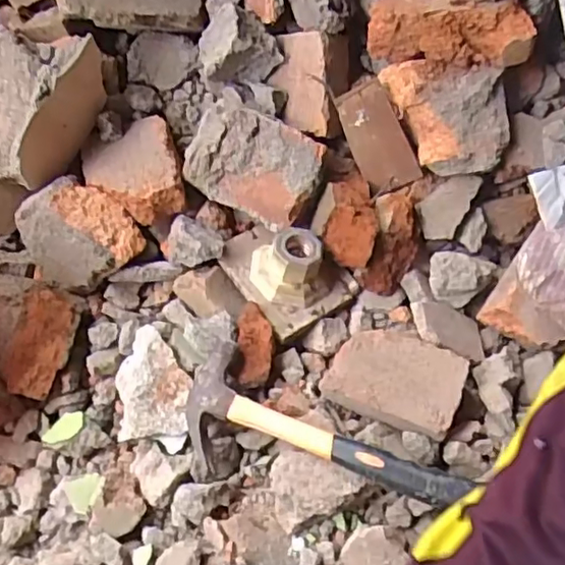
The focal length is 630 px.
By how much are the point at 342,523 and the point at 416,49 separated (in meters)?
0.476

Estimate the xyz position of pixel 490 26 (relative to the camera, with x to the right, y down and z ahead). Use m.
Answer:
(0.215, -0.264, 0.637)

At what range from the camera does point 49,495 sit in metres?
0.635

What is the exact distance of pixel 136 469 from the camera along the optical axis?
0.618 metres

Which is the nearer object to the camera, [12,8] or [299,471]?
[299,471]

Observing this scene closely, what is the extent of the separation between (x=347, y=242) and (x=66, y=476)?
0.365 metres

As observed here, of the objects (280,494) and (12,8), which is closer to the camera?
(280,494)

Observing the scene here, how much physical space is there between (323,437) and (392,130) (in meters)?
0.332

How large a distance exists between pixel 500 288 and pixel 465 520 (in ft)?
1.158

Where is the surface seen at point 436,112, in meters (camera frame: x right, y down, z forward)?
(0.162, -0.180, 0.656)

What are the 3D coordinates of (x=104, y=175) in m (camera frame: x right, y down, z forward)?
(-0.197, -0.118, 0.687)

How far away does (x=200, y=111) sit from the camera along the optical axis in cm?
74.6

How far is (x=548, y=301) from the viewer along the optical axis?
57.8cm

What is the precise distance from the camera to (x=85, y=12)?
660mm

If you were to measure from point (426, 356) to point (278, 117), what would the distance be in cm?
31.2

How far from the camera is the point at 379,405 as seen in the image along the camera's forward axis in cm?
60.1

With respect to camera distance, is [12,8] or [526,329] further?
[12,8]

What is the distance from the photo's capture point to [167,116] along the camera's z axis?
0.748 metres

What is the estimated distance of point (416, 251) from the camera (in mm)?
681

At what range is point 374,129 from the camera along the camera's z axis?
67.7 cm

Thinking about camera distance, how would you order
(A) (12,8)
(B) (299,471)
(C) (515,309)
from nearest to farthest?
(B) (299,471)
(C) (515,309)
(A) (12,8)

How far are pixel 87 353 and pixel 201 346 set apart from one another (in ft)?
0.449

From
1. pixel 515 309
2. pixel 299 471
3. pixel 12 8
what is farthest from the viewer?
pixel 12 8
